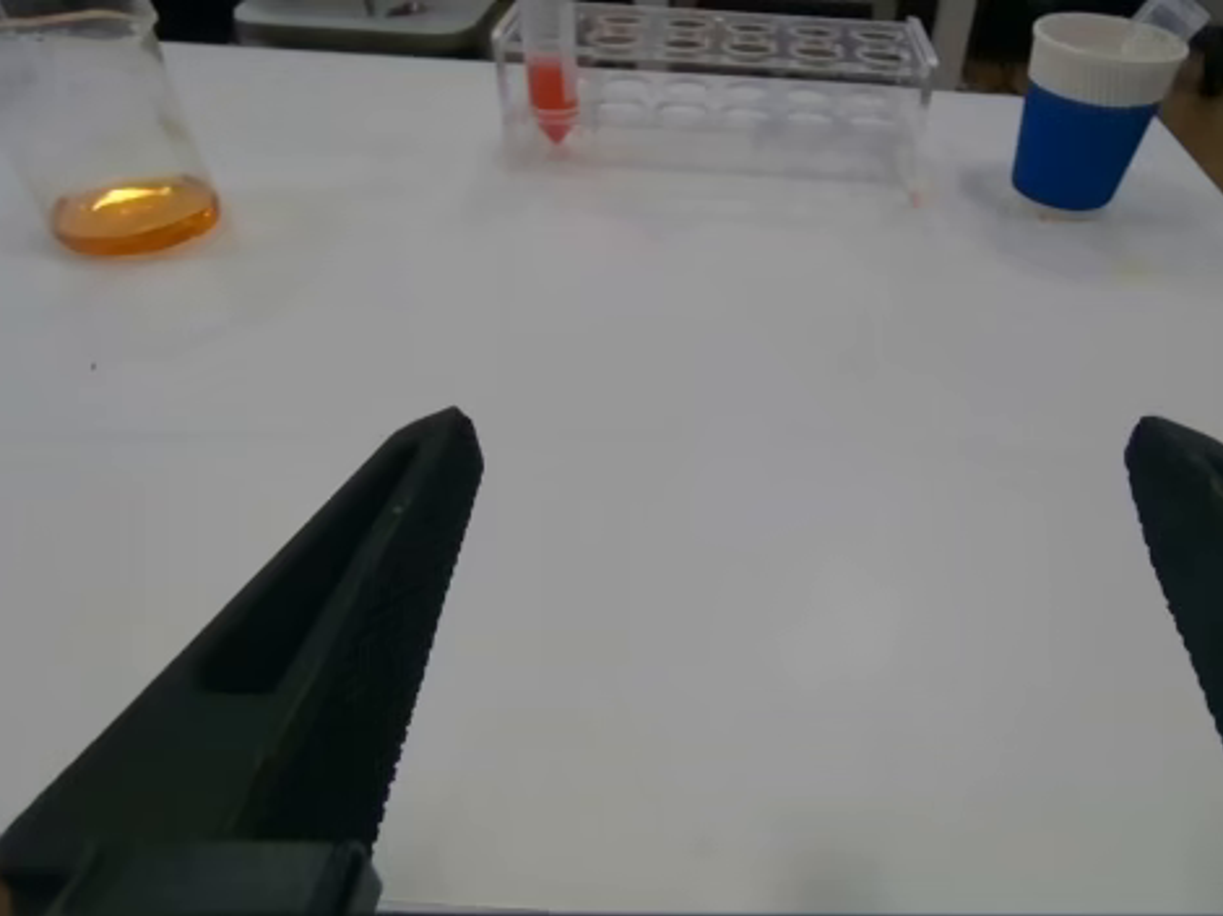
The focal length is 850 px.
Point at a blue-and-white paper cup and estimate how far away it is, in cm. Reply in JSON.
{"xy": [1107, 61], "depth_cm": 41.8}
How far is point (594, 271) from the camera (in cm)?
42.3
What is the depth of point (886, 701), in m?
0.26
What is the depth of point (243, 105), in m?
0.55
